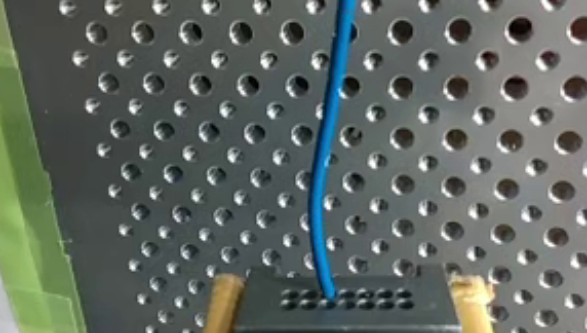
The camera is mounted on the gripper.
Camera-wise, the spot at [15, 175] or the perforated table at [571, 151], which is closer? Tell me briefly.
Pretty sure it's the perforated table at [571, 151].

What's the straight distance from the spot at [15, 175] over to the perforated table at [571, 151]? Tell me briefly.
Best guess: 9.6 in.

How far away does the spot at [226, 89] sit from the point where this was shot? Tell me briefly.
Close to 9.8 in.

